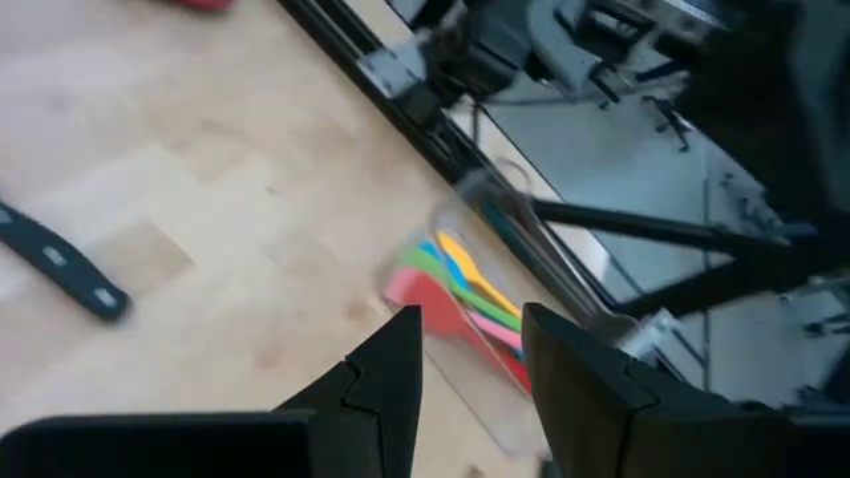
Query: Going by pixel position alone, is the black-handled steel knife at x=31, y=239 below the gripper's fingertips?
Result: No
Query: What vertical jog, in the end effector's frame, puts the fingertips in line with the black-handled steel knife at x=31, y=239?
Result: Down: 2.7 centimeters
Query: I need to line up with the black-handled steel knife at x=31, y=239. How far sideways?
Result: Left: 24.3 centimeters
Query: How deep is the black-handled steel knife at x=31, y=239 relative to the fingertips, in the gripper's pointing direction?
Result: ~13.7 centimeters
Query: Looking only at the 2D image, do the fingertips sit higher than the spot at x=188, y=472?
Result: Yes
